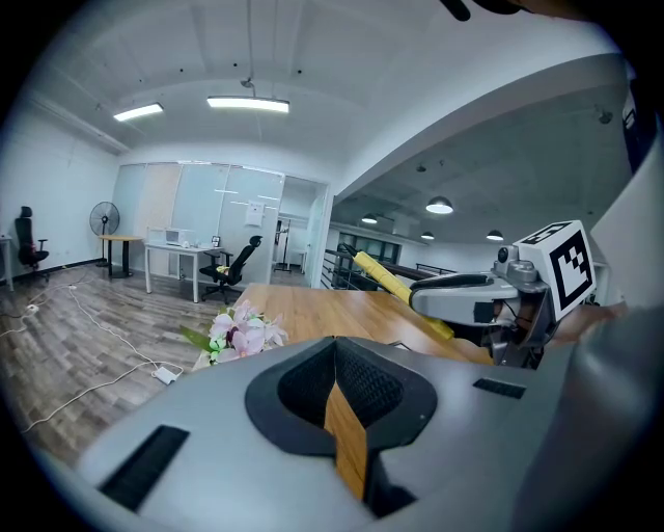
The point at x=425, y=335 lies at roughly 1.9 ft from the camera.
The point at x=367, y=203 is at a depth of 17.5 ft.
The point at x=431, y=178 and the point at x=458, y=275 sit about 14.3 ft from each other.
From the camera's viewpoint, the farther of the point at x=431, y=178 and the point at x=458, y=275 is the point at x=431, y=178.
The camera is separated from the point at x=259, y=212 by 9.4 ft.
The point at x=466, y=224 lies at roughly 13.5 ft from the camera.
